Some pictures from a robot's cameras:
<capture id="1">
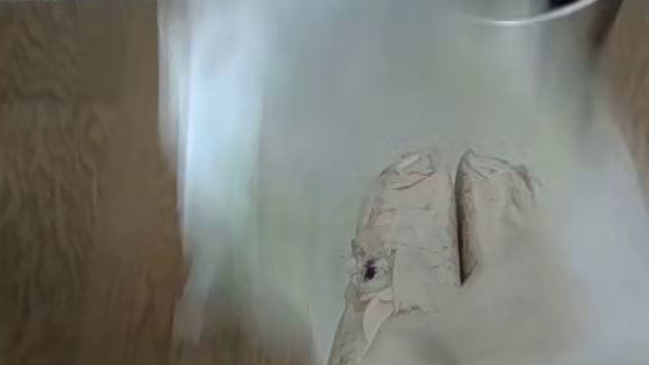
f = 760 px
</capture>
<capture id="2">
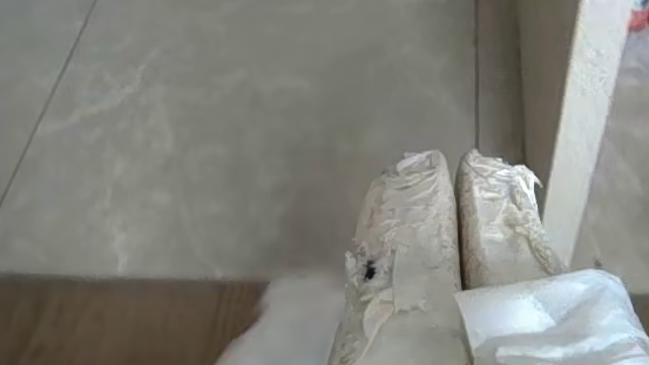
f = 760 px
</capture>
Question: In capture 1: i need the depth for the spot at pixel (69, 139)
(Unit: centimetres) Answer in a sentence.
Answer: I'd say 82.7 cm.

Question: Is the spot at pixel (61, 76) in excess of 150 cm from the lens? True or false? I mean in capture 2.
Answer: False.

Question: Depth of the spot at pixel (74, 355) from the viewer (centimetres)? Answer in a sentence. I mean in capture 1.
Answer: The depth is 73.2 cm.

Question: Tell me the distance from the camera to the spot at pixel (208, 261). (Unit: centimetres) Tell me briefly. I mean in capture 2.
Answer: 91.6 cm, roughly.

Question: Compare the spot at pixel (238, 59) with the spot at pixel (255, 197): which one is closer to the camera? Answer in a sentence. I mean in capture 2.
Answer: It looks like the spot at pixel (255, 197) is nearer.

